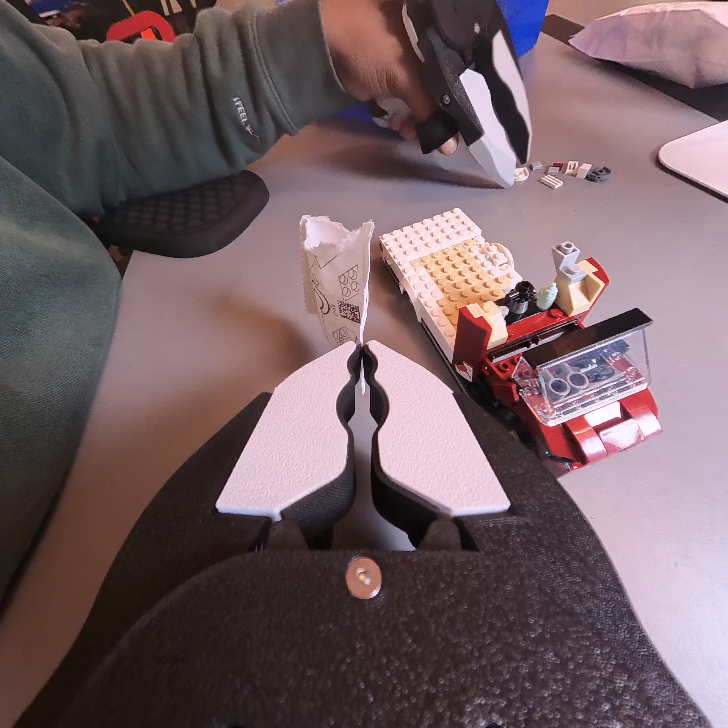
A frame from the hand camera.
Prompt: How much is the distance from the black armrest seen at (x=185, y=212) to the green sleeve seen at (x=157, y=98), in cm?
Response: Estimated: 8.9 centimeters.

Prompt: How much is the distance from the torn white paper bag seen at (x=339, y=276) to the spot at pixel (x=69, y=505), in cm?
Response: Estimated: 20.5 centimeters.

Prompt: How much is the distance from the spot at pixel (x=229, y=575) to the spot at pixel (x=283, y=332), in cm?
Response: Estimated: 18.4 centimeters.

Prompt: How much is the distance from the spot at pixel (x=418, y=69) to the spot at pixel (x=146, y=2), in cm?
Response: Estimated: 419.2 centimeters.

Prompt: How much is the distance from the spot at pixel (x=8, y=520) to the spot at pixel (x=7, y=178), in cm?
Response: Estimated: 22.2 centimeters.

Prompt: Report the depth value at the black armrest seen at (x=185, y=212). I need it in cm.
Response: 29.4 centimeters or so.

